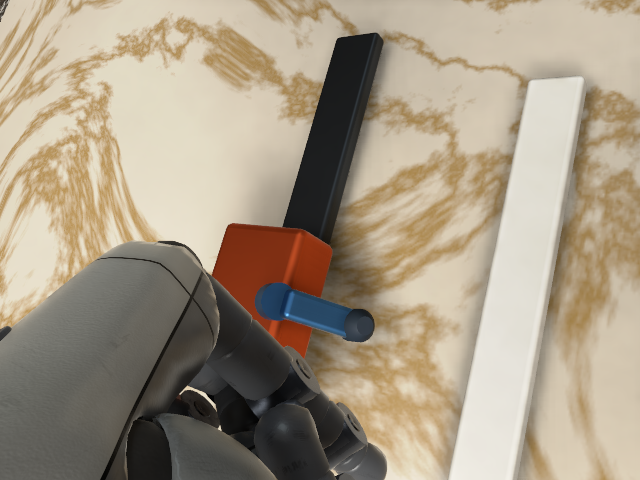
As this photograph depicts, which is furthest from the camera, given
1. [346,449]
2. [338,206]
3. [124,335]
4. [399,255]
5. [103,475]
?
[338,206]

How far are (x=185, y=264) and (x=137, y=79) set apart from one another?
19.35 inches

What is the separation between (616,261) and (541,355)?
0.189ft

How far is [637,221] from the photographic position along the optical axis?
11.52 inches

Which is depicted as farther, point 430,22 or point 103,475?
point 430,22

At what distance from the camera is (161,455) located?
94 millimetres

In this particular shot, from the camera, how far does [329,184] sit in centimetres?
38.6

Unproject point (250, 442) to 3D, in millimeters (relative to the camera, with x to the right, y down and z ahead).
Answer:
(-18, 51, 154)

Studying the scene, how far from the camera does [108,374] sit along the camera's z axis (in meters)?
0.094

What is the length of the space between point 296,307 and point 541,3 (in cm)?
23.3

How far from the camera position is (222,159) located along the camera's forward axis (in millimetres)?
472

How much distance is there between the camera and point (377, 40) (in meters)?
0.409

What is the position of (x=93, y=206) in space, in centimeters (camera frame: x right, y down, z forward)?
(-20.3, -3.0, 54.5)

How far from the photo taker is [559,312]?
29.8cm

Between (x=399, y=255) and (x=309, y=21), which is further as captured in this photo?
(x=309, y=21)

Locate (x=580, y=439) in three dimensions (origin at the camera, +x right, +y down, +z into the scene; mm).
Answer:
(118, 90, 274)

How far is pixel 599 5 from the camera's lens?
1.123 ft

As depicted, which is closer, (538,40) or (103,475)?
(103,475)

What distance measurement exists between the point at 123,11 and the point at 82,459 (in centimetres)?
64.1

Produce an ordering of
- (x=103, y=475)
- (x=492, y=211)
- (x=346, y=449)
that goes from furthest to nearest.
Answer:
(x=492, y=211) → (x=346, y=449) → (x=103, y=475)

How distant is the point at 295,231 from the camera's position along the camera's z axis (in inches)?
13.43

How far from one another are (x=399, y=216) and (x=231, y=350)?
233 millimetres
